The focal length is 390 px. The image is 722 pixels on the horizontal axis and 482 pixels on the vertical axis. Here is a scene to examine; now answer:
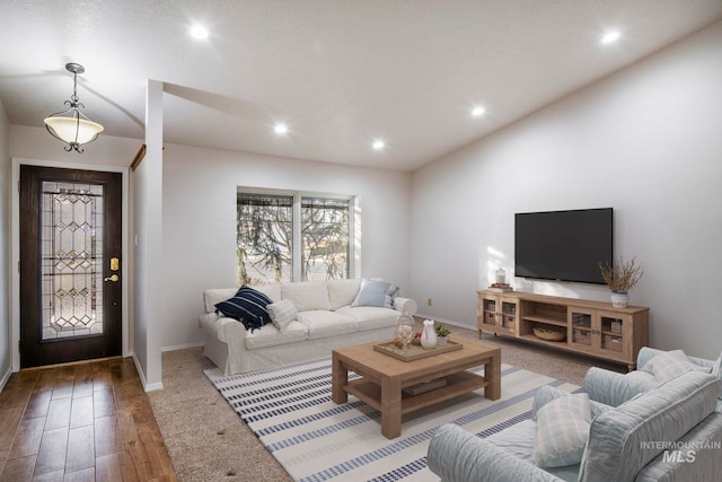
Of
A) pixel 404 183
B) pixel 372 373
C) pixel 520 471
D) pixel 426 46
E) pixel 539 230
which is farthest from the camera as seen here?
pixel 404 183

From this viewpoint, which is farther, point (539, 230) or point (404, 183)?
point (404, 183)

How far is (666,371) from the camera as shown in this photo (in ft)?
7.57

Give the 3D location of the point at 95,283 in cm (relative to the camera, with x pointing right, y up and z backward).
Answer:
(-294, -47, -432)

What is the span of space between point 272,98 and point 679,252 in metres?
4.24

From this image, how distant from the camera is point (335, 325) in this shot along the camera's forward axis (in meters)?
4.38

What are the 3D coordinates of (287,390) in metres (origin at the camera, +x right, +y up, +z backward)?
(-0.65, -1.31, -3.43)

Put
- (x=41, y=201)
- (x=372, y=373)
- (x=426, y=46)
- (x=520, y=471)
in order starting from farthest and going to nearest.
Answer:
1. (x=41, y=201)
2. (x=426, y=46)
3. (x=372, y=373)
4. (x=520, y=471)

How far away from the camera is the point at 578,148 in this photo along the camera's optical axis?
4.54m

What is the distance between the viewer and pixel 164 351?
15.1 ft

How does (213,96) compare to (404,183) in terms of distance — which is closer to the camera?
(213,96)

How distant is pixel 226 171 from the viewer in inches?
201

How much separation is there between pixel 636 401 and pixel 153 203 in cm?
352

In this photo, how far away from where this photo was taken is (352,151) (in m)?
5.67

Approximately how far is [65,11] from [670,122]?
5.08 meters

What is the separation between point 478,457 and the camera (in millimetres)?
1474

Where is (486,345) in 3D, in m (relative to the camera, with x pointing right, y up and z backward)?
(1.07, -0.90, -3.33)

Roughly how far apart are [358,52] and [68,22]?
6.75 ft

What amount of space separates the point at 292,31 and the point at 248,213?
2.93m

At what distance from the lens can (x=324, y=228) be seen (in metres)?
6.12

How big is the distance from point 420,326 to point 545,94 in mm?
3521

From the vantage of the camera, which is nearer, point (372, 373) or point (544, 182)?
point (372, 373)

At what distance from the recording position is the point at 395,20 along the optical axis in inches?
118
